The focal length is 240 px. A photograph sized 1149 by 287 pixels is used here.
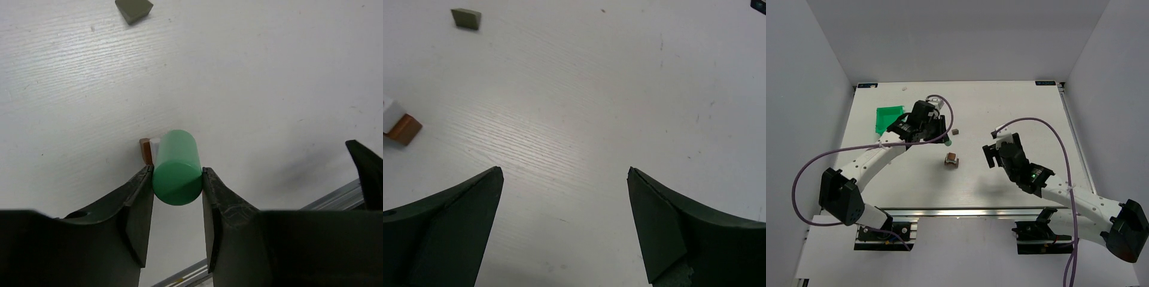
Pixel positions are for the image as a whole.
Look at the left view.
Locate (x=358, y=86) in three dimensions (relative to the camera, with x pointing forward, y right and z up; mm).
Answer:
(408, 301, 104)

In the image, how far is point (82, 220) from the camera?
63mm

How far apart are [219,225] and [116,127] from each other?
0.240 m

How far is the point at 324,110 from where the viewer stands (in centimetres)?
39.2

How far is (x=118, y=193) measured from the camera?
0.098m

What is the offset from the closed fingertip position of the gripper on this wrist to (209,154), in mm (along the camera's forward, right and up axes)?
(187, 37, 4)

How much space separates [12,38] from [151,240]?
291 mm

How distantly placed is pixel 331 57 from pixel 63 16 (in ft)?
1.276

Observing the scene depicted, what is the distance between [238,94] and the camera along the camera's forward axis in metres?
0.334

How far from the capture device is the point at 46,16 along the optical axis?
243 millimetres

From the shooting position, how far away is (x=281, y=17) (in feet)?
1.095

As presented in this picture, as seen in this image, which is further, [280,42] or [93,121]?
[280,42]

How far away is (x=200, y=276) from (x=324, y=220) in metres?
0.391

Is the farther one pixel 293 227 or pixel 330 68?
pixel 330 68

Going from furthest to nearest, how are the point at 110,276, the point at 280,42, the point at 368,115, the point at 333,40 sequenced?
the point at 368,115 → the point at 333,40 → the point at 280,42 → the point at 110,276

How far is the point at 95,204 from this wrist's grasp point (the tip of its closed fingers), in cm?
6.9

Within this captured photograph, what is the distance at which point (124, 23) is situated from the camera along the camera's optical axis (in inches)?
10.60

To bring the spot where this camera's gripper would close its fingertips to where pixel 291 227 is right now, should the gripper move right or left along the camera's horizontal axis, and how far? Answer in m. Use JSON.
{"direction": "right", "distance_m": 0.020}

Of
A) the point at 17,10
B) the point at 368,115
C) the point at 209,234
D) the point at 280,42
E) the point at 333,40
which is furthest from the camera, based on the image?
the point at 368,115

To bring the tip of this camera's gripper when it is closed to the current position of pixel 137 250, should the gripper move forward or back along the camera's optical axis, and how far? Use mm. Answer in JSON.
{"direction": "back", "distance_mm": 52}

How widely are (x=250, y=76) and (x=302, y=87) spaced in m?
0.098

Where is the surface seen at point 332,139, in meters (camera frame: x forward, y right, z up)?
(0.411, 0.258, 0.011)

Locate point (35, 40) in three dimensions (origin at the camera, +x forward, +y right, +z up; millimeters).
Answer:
(244, -160, 110)

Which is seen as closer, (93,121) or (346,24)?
(93,121)

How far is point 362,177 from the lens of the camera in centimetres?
22.2

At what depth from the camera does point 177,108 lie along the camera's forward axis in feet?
1.013

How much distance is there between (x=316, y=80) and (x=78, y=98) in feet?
1.158
